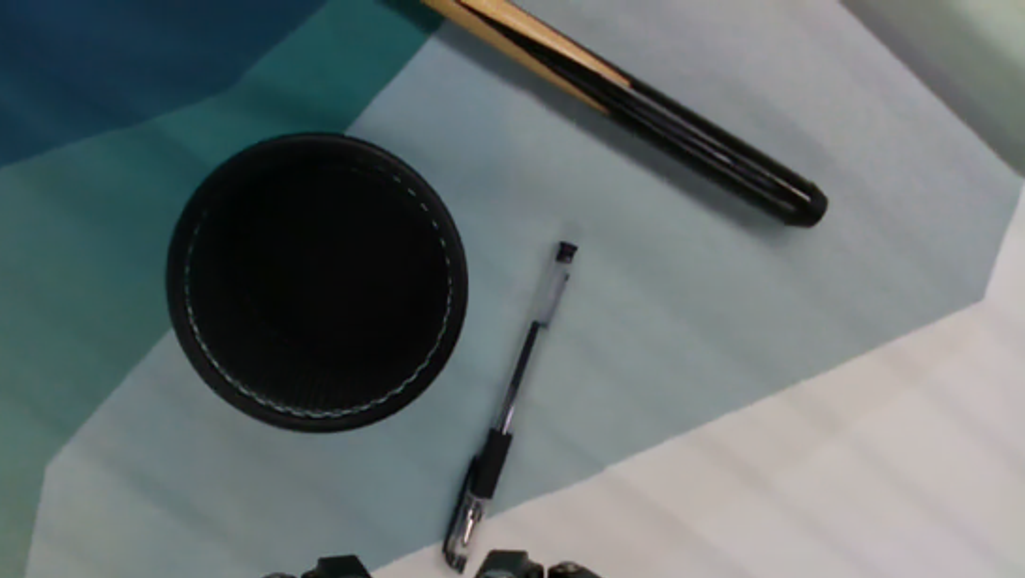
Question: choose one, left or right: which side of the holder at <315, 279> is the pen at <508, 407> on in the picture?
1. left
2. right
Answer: 2

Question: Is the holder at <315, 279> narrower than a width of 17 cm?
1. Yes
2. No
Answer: 1

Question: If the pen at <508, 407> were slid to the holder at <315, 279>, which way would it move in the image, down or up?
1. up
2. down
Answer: 1

